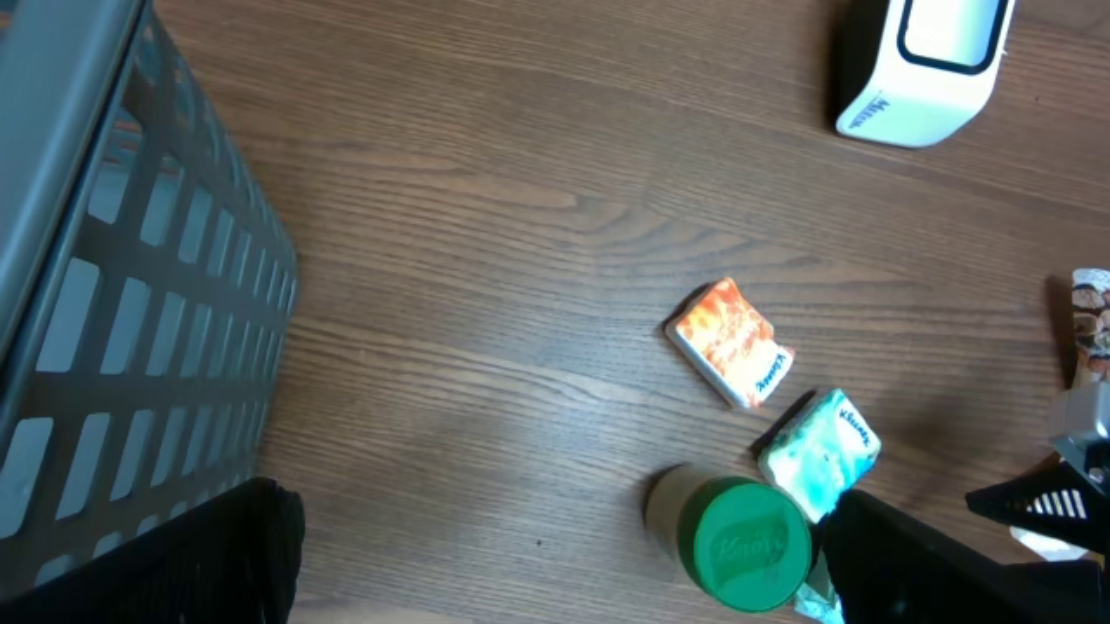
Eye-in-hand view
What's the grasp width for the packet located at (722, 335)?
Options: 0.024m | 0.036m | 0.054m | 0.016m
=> 0.054m
